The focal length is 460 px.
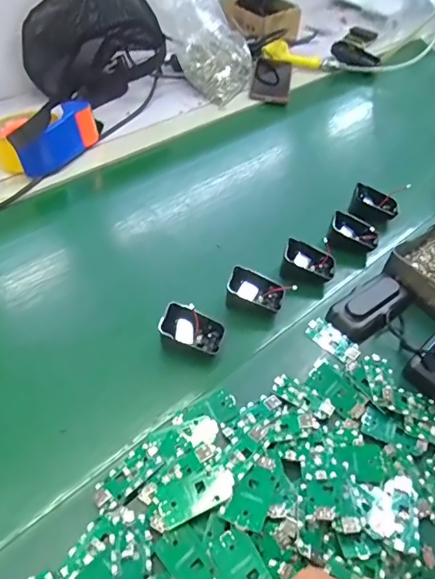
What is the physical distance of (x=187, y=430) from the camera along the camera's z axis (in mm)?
440

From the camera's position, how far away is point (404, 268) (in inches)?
22.05

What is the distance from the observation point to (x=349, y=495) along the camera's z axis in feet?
1.325

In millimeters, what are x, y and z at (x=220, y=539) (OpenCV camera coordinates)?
(3, 199, 373)

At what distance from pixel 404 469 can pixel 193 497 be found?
0.201m

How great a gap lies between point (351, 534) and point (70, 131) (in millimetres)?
638

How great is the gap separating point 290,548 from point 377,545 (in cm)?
7.6

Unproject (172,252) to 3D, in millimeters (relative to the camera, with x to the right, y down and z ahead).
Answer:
(-66, -55, 683)

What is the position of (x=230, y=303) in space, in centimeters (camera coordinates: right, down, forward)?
(1.6, 1.7, 54.4)

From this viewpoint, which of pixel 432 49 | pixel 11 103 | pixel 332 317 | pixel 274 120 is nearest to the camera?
pixel 332 317

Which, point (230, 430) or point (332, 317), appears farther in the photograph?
point (332, 317)

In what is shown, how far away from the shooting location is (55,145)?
2.267 ft

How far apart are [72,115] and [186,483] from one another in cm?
55.3

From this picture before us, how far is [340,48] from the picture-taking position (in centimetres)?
102.9

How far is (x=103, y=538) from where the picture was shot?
14.99 inches

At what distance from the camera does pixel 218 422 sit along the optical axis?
1.483 feet

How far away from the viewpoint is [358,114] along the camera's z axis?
3.395 feet

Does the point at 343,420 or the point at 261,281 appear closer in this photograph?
the point at 343,420

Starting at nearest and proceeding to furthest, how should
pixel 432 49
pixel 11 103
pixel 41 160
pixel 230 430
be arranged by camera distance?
pixel 230 430 < pixel 41 160 < pixel 11 103 < pixel 432 49

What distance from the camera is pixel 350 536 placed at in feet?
1.259

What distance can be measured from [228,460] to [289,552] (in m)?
0.088

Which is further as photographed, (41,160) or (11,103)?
(11,103)

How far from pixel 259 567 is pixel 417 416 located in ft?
0.730
